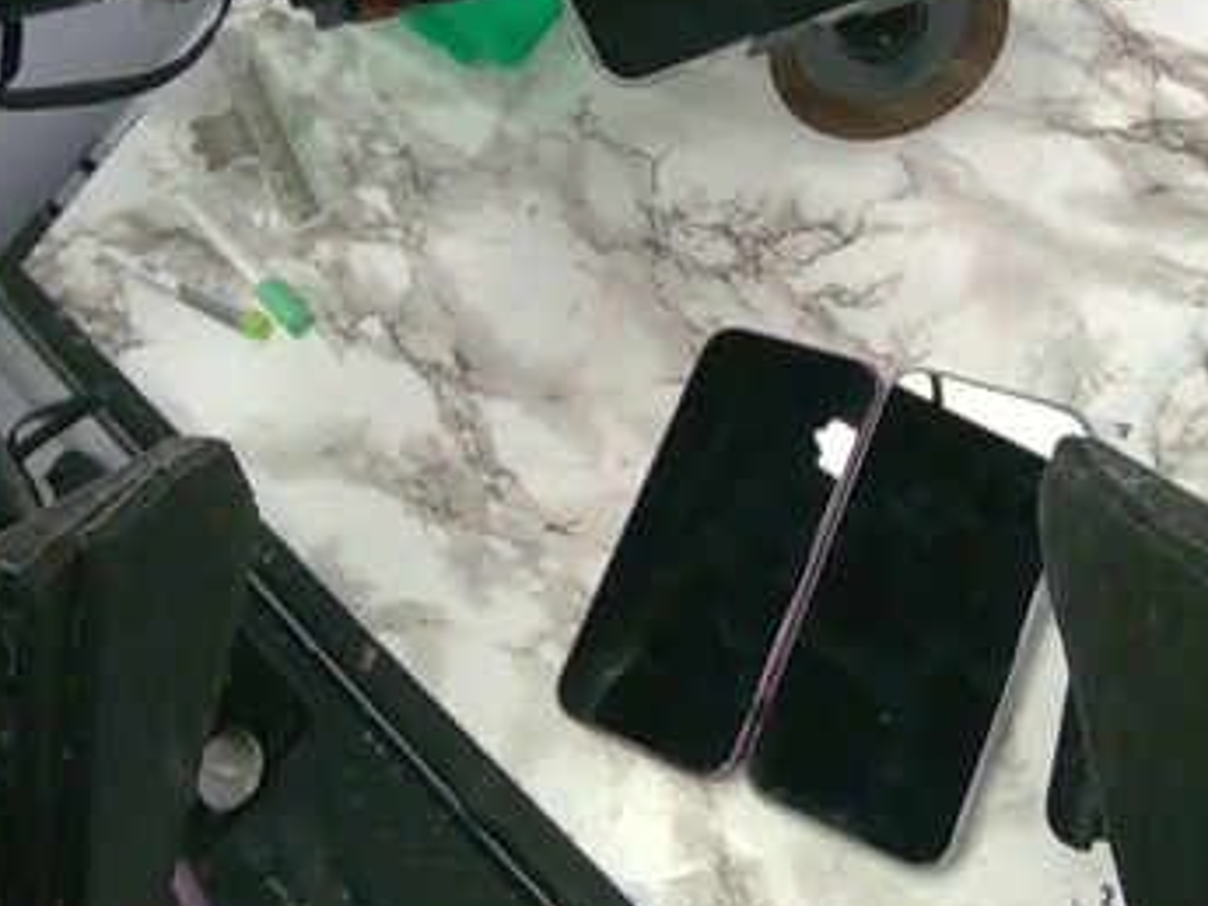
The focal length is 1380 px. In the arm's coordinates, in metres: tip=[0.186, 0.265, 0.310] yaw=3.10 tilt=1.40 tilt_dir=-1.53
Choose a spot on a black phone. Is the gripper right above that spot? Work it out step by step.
Black phone: pixel (870, 746)
Spot straight below the gripper: (1110, 830)
Error right in the picture: about -0.065 m
Error up in the picture: about 0.027 m
Picture right, in the arm's axes = (cos(yaw), sin(yaw)) = (cos(3.10), sin(3.10)) = (-0.999, 0.042)
Picture up, in the arm's axes = (-sin(yaw), cos(yaw)) = (-0.042, -0.999)
Move = error right * picture right + error up * picture up = -0.065 * (-0.999, 0.042) + 0.027 * (-0.042, -0.999) = (0.064, -0.030) m
Target = tip + move = (0.186, 0.265) + (0.064, -0.030) = (0.250, 0.235) m
Length of the move = sqrt(0.064^2 + (-0.030)^2) = 0.071 m
Lined up (within 0.02 m)? 0.071 >= 0.02, so no
